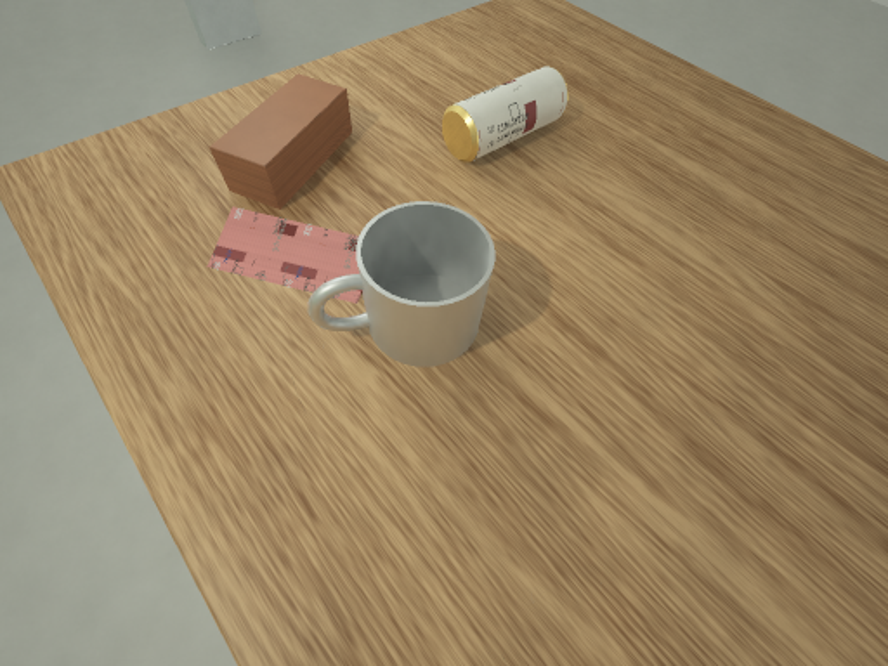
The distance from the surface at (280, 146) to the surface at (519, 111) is 22.5 centimeters.
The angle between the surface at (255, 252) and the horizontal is 18 degrees.
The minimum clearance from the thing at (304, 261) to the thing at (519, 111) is 13.9 centimeters.
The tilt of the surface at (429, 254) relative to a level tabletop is 90 degrees.
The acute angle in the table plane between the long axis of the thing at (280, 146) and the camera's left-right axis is 67 degrees.
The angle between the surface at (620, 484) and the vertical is 90 degrees.
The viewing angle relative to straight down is 31 degrees.
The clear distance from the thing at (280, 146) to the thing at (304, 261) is 2.3 centimeters.
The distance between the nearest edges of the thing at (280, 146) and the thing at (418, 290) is 12.8 centimeters.
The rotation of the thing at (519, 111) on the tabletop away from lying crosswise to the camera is 39 degrees.
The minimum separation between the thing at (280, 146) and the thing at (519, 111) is 9.4 centimeters.
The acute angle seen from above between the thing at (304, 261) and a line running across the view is 14 degrees.
